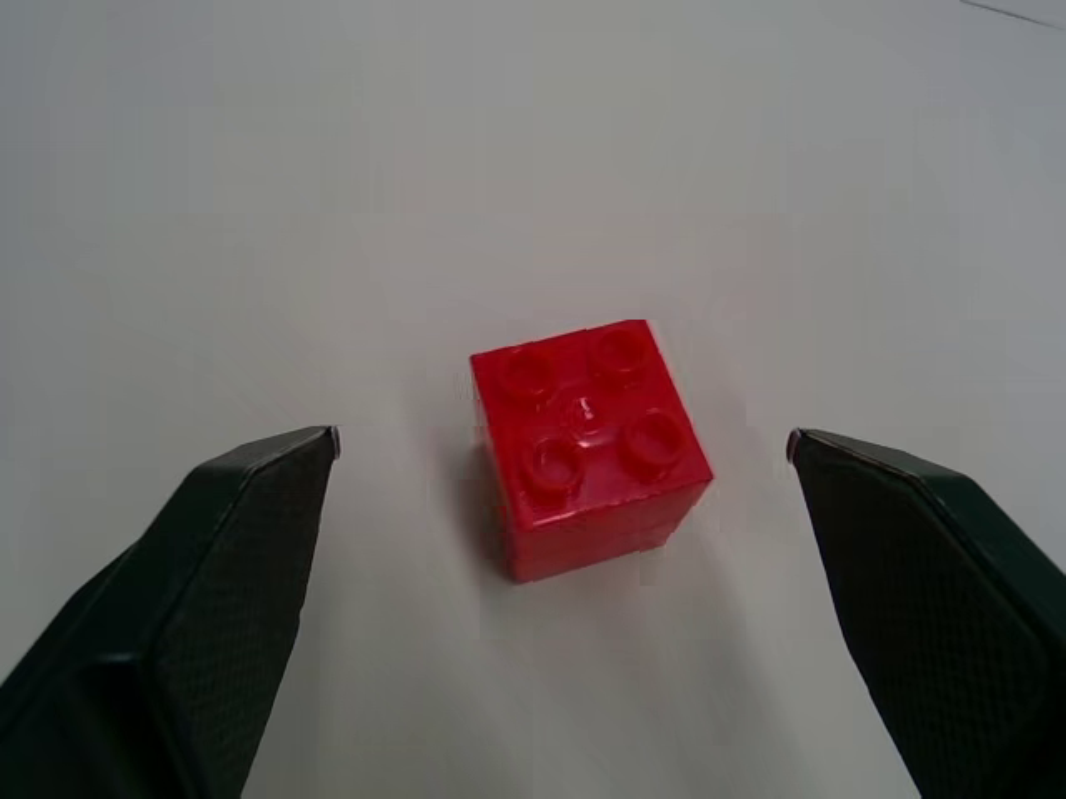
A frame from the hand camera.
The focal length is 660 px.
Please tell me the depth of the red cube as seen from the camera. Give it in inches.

3.9 inches

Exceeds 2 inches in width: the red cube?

No

